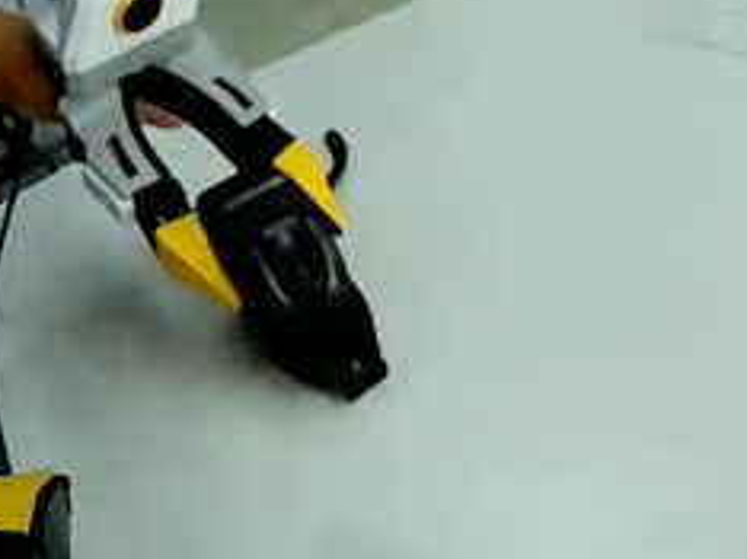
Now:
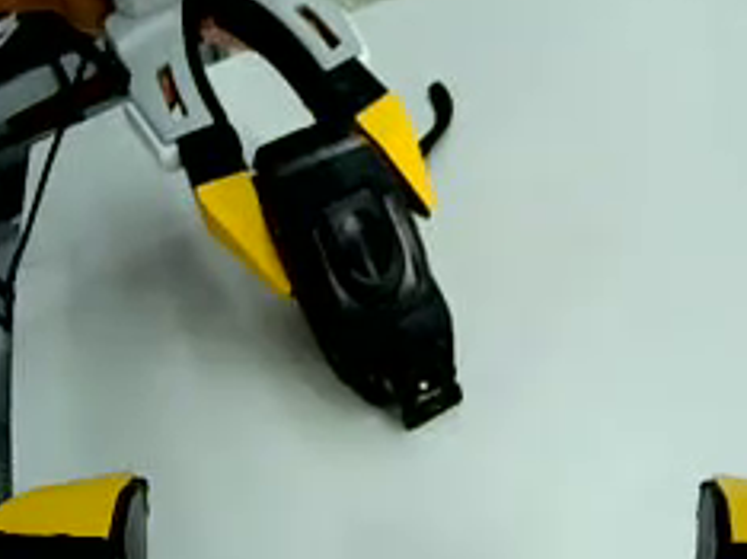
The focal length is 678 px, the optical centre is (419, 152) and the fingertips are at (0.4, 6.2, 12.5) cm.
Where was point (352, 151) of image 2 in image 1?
[275, 188]
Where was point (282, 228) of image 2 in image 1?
[228, 255]
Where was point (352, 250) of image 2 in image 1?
[290, 260]
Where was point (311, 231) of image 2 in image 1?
[253, 252]
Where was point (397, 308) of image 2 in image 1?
[328, 305]
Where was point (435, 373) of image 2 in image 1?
[364, 354]
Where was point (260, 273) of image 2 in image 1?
[212, 293]
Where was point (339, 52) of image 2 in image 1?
[252, 111]
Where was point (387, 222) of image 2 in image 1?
[312, 238]
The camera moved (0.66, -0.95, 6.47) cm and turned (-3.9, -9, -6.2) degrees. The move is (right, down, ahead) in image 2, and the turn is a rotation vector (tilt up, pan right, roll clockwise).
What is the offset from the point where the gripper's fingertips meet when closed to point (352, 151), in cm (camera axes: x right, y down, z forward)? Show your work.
In image 1: (275, 188)
Lens distortion: too large to triangulate
Depth ≈ 22.9 cm
Right of the camera = (x − centre x) × depth / focal length = (352 − 419) × 22.9 / 678 = -2.3 cm
Down from the camera = (y − centre y) × depth / focal length = (151 − 152) × 22.9 / 678 = 0.0 cm
From the fingertips = (right, down, depth) − fingertips = (-2.3, 0.0, 22.9) − (0.4, 6.2, 12.5) = (-2.7, -6.2, 10.4) cm
Between the fingers? no
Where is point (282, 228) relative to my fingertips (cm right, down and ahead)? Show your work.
In image 1: (228, 255)
Lens distortion: too large to triangulate
Depth ≈ 22.4 cm
Right of the camera = (x − centre x) × depth / focal length = (282 − 419) × 22.4 / 678 = -4.5 cm
Down from the camera = (y − centre y) × depth / focal length = (228 − 152) × 22.4 / 678 = 2.5 cm
From the fingertips = (right, down, depth) − fingertips = (-4.5, 2.5, 22.4) − (0.4, 6.2, 12.5) = (-4.9, -3.7, 9.9) cm
Between the fingers? no
